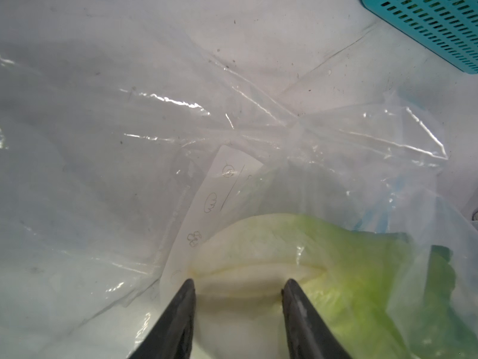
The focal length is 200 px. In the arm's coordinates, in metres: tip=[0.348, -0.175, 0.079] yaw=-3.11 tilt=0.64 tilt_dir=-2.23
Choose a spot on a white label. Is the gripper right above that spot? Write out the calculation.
White label: pixel (233, 166)
Spot straight below the gripper: (209, 250)
Offset right in the image: about 0.017 m
Offset up in the image: about 0.058 m
Image right, in the arm's axes = (cos(yaw), sin(yaw)) = (cos(-3.11), sin(-3.11)) = (-1.000, -0.032)
Image up, in the arm's axes = (-sin(yaw), cos(yaw)) = (0.032, -1.000)
Move = offset right * image right + offset up * image up = 0.017 * (-1.000, -0.032) + 0.058 * (0.032, -1.000) = (-0.015, -0.059) m
New position = tip + move = (0.348, -0.175) + (-0.015, -0.059) = (0.333, -0.234) m
Length of the move = sqrt((-0.015)^2 + (-0.059)^2) = 0.061 m
Lined up (within 0.02 m)? 0.061 >= 0.02, so no
